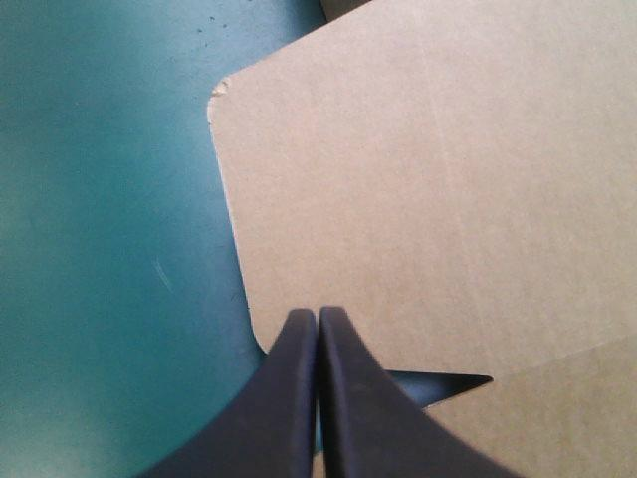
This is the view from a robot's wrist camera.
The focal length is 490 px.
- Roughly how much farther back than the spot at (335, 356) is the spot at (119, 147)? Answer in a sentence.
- The spot at (119, 147) sits 186 mm further back.
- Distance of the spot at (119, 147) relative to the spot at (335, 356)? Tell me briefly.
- Roughly 226 mm in a straight line.
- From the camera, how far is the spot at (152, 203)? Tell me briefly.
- 266 mm or so.
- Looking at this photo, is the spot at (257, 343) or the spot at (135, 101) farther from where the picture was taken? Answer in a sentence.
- It would be the spot at (135, 101).
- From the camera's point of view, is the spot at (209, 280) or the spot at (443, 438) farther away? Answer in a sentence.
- The spot at (209, 280) lies farther out.
